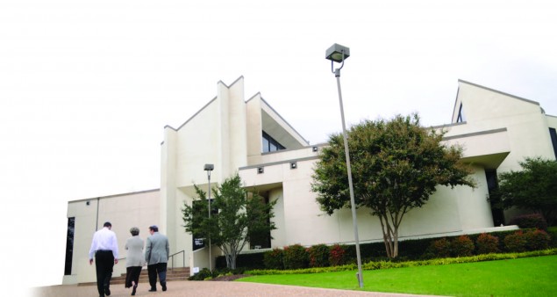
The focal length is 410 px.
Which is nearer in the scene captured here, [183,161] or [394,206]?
[394,206]

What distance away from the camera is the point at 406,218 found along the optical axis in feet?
62.2

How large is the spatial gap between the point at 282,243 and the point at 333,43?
13.4 m

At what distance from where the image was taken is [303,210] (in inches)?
808

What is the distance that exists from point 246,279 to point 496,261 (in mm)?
8586

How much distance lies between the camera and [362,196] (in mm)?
17141

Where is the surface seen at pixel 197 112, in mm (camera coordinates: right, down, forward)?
(-4893, -2154, 24906)

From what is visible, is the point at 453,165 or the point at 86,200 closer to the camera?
the point at 453,165

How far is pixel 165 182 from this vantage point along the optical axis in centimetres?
2372

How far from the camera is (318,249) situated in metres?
17.8

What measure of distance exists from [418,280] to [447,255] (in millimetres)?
7206

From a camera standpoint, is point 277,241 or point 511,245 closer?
point 511,245

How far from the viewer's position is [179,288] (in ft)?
36.0

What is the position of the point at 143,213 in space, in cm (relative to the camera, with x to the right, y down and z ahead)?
(-832, 402, 2530)

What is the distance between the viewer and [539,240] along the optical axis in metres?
15.4

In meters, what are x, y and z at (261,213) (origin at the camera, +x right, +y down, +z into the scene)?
(-0.77, 2.98, 19.00)

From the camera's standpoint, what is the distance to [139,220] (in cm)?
2528

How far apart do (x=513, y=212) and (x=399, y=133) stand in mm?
9254

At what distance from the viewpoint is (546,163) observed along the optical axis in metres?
20.0

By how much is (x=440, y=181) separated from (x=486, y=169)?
7124 mm

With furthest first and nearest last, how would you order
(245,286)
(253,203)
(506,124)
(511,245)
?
(506,124), (253,203), (511,245), (245,286)

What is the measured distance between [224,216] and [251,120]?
8.94 metres

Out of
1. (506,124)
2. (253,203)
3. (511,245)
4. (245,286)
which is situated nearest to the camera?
(245,286)
